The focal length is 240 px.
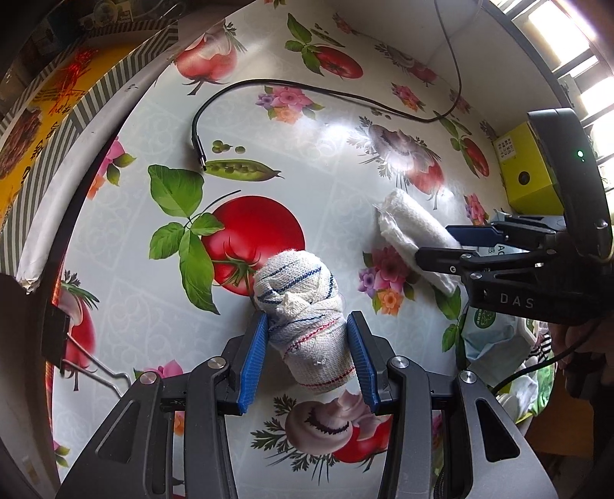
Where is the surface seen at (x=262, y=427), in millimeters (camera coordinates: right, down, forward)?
(-30, 116, 130)

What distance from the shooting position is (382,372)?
0.074m

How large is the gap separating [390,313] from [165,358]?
0.541 ft

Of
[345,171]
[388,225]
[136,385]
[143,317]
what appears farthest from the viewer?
[345,171]

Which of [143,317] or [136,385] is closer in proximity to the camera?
[136,385]

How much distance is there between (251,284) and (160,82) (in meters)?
0.177

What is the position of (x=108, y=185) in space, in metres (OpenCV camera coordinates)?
(-0.143, -0.052, 0.120)

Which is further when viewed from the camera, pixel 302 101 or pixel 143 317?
pixel 302 101

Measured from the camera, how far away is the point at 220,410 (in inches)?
2.56

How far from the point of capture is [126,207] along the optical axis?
12.8 cm

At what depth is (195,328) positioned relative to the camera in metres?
0.132

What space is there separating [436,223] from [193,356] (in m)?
0.202

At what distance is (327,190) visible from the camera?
0.572 feet

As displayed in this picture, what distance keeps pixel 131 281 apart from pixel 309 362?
4.80 inches

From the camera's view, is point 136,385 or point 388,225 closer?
point 136,385

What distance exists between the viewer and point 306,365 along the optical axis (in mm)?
109

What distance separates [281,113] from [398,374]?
0.670 feet

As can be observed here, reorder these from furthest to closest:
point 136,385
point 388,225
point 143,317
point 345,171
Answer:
point 345,171 > point 388,225 > point 143,317 > point 136,385

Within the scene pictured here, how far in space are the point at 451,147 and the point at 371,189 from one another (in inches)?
6.93

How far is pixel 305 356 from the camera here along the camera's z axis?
0.107 m

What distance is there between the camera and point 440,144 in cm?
23.9

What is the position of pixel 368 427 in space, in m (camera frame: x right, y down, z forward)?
(0.051, 0.136, 0.149)

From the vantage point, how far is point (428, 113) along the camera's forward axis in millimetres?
250
